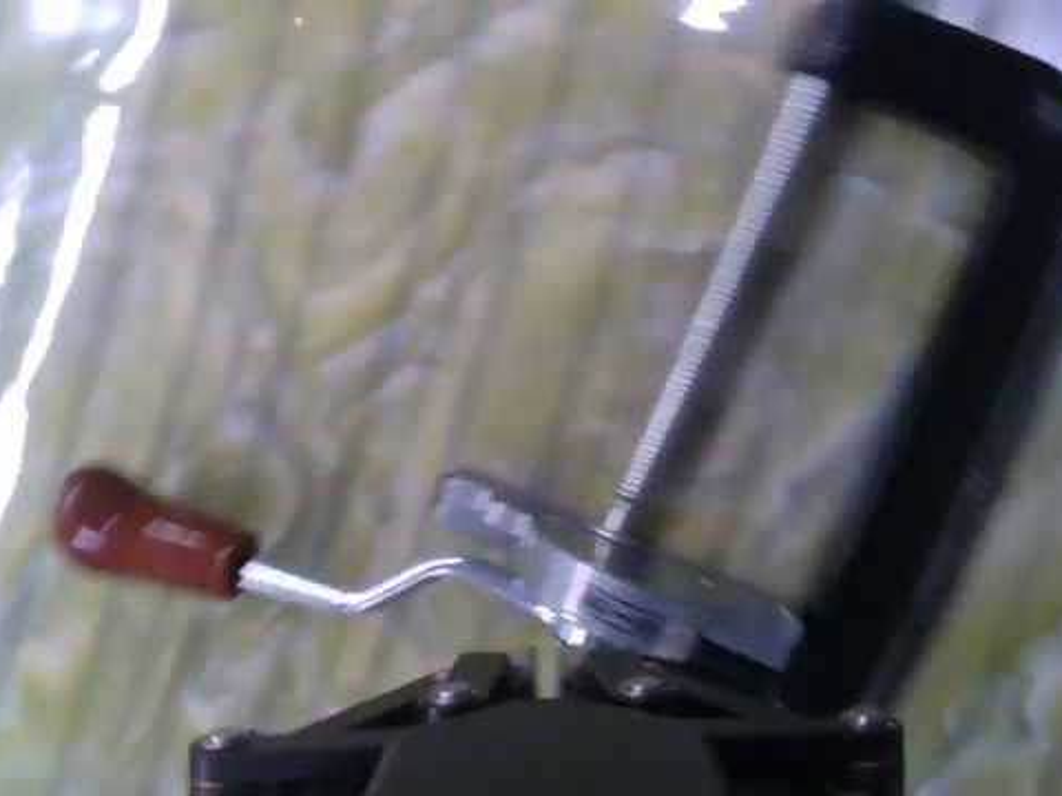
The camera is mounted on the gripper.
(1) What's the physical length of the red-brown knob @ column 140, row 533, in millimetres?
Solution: About 73 millimetres
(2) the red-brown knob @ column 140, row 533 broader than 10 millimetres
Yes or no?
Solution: Yes
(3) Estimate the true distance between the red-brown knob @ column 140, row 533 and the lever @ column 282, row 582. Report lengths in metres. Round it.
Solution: About 0.06 metres
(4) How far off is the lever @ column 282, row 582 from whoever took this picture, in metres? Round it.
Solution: About 0.40 metres
